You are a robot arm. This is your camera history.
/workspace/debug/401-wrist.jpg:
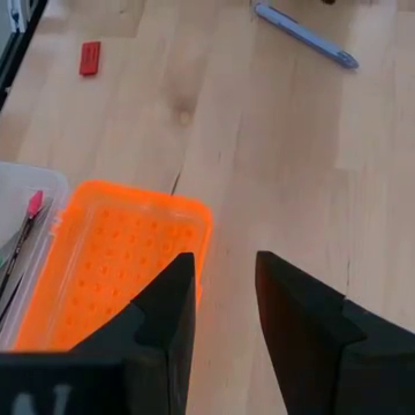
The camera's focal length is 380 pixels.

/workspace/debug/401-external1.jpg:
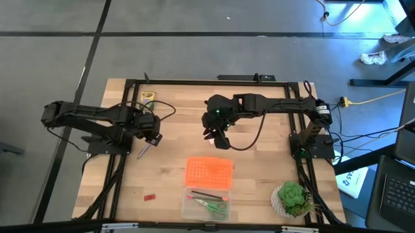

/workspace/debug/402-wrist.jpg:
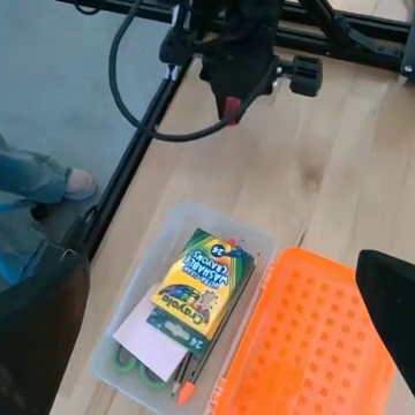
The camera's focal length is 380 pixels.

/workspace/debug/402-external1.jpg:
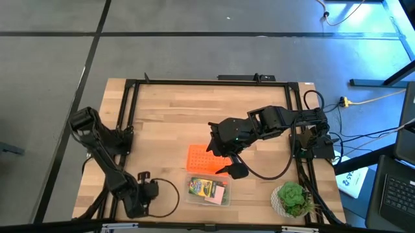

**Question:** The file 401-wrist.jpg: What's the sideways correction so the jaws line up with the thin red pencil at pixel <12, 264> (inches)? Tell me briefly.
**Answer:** 7.4 inches left.

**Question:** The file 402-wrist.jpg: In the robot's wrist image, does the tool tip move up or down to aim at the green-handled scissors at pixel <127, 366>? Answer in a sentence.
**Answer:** Nudge it down.

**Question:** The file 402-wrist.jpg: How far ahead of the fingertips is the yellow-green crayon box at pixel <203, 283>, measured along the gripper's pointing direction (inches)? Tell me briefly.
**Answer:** 9.8 inches from the fingertips.

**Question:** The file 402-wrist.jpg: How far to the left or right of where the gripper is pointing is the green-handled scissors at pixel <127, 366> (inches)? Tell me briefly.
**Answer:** Roughly 3.2 inches left for the green-handled scissors at pixel <127, 366>.

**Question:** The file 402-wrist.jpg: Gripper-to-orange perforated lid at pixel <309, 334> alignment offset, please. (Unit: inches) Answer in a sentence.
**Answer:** It needs 4.5 inches right and 8.5 inches down.

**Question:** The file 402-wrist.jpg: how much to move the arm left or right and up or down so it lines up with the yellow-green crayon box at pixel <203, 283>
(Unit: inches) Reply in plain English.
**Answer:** 0.0 inches left and 6.2 inches down to line up with the yellow-green crayon box at pixel <203, 283>.

